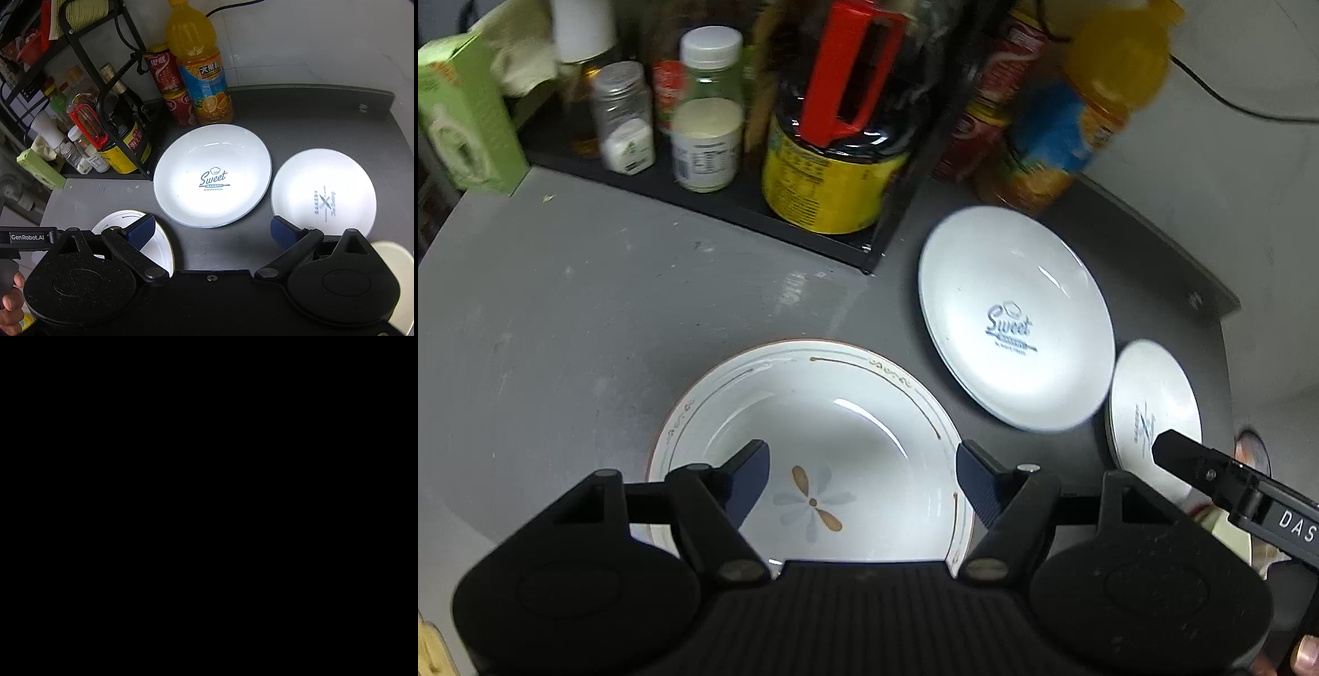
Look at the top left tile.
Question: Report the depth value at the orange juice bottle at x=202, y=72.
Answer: It's roughly 28.3 cm from the lens.

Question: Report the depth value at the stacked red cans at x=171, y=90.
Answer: It's roughly 35.1 cm from the lens.

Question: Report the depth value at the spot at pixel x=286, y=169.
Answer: It's roughly 27.8 cm from the lens.

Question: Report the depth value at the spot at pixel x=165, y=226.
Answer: It's roughly 30.9 cm from the lens.

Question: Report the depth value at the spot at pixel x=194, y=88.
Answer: It's roughly 31.4 cm from the lens.

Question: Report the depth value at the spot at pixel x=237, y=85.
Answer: It's roughly 39.3 cm from the lens.

